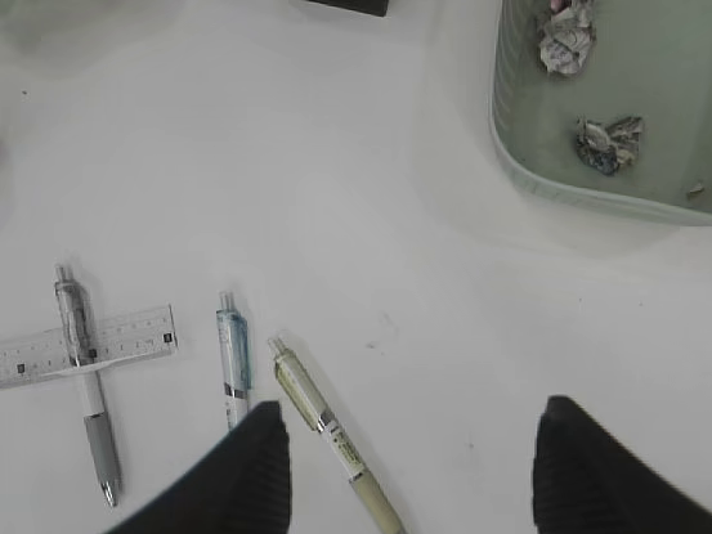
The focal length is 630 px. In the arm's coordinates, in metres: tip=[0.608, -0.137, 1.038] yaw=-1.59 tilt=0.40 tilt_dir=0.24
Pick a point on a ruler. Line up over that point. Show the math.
Ruler: at (142, 335)
Going straight down, the gripper lands at: (445, 309)
Offset right in the picture ~ -0.186 m
Offset up in the picture ~ -0.016 m
Picture right, in the arm's axes = (cos(yaw), sin(yaw)) = (cos(-1.59), sin(-1.59)) = (-0.019, -1.000)
Picture up, in the arm's axes = (-sin(yaw), cos(yaw)) = (1.000, -0.019)
Move = offset right * picture right + offset up * picture up = -0.186 * (-0.019, -1.000) + (-0.016) * (1.000, -0.019) = (-0.012, 0.186) m
Target = tip + move = (0.608, -0.137) + (-0.012, 0.186) = (0.596, 0.049) m
Length of the move = sqrt((-0.012)**2 + 0.186**2) = 0.186 m
Lined up before the move (within 0.02 m)? 0.186 >= 0.02, so no
